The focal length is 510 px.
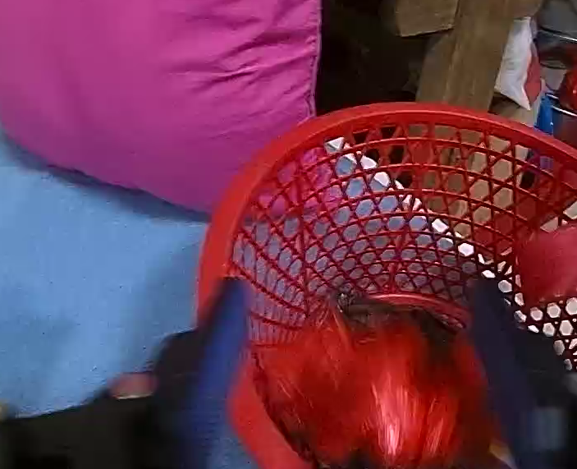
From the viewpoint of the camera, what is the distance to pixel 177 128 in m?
0.299

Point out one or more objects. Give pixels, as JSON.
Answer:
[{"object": "red mesh basket", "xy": [397, 203]}]

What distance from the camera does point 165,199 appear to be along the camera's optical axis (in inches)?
14.81

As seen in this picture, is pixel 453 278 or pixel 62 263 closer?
pixel 453 278

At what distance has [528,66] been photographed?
0.643 meters

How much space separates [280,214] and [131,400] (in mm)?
160

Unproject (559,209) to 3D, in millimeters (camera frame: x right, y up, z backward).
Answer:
(157, 11, -263)

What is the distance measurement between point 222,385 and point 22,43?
0.328 m

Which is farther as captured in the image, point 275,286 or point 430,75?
point 430,75

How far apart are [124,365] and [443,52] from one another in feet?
1.361

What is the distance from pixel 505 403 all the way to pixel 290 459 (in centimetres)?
7.2

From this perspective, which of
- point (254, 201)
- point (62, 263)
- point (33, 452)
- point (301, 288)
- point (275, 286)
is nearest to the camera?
point (33, 452)

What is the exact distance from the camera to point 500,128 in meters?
0.260

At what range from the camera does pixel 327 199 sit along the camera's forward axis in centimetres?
26.4

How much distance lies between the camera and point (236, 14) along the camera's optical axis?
25.2 centimetres

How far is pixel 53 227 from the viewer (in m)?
0.375

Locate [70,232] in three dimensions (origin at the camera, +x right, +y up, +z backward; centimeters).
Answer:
(-17.4, -0.3, -37.4)

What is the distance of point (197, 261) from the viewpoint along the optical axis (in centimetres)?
35.8
